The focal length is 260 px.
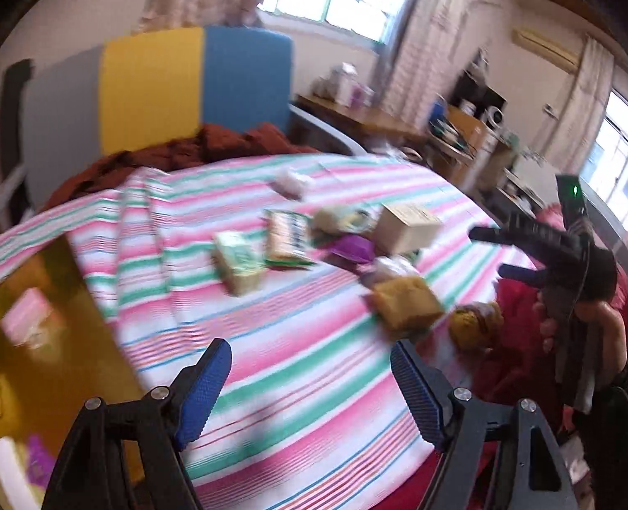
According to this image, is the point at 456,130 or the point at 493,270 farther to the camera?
the point at 456,130

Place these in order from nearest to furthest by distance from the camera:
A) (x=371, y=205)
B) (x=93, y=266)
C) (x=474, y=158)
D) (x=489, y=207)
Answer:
(x=93, y=266), (x=371, y=205), (x=474, y=158), (x=489, y=207)

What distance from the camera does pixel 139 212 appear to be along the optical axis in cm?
30.7

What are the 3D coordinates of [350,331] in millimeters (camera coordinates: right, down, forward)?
(38, 79, 256)

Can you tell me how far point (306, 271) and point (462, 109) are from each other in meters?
2.353

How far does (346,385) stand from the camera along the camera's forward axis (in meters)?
0.209

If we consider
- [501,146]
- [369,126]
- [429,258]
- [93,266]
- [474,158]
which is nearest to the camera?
[93,266]

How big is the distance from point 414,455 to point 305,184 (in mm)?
397

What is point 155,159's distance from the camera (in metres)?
0.638

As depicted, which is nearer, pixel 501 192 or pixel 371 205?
pixel 371 205

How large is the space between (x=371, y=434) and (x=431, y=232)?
11.25 inches

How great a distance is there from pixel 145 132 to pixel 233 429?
0.933 meters

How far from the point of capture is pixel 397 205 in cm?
34.2

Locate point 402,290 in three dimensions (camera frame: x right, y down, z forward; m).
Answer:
(0.100, 0.040, 0.275)

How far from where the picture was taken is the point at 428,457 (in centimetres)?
16.3

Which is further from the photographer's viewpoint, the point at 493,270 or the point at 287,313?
the point at 493,270

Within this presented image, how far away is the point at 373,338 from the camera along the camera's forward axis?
0.256 m

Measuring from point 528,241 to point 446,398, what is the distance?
180mm

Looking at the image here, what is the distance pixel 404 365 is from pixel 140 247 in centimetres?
31.0

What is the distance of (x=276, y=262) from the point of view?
294 millimetres

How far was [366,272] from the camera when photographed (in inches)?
13.04

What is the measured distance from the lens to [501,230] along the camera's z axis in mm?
187

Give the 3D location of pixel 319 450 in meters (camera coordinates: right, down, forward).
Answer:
(0.005, 0.156, 0.160)
